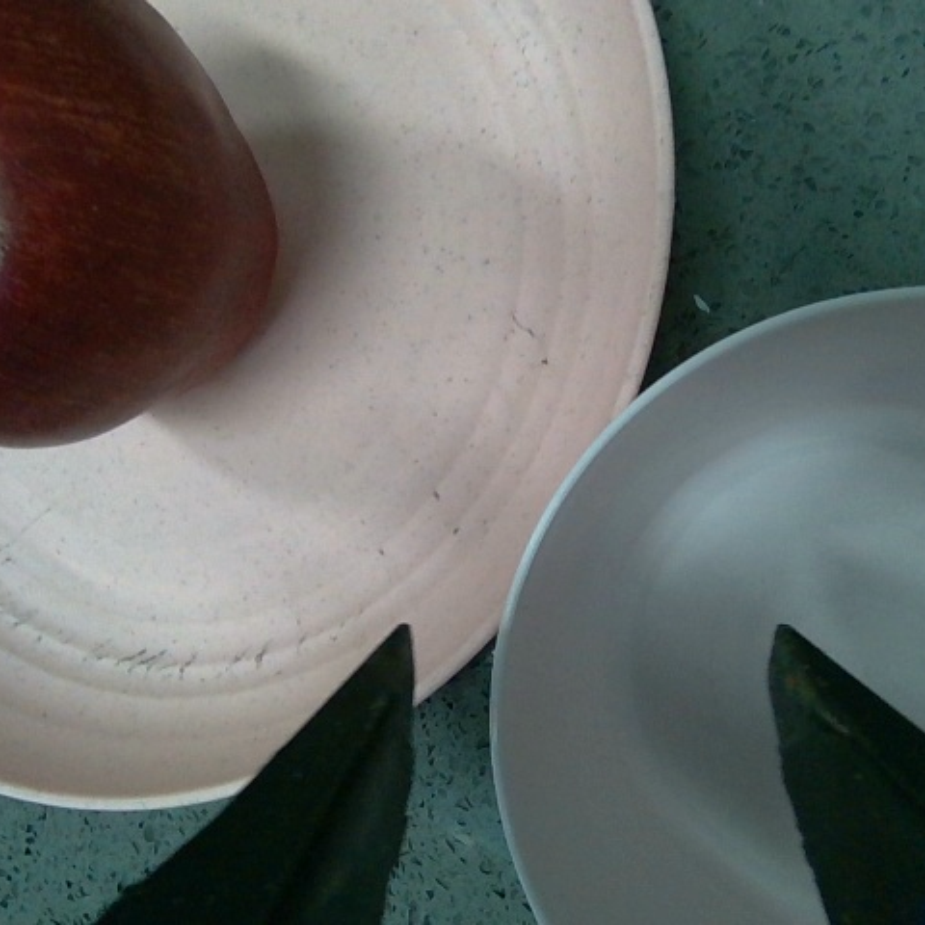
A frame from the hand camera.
fingertips to the plate seen at (478, 349) = 7.8 centimetres.
gripper aim correction toward the apple seen at (72, 234) = 7.1 centimetres left / 4.5 centimetres up.
end effector approach distance the apple seen at (72, 234) = 3.4 centimetres.
the bowl seen at (821, 581) sideways correction = 4.9 centimetres right.
fingertips to the bowl seen at (821, 581) along approach axis = 3.7 centimetres.
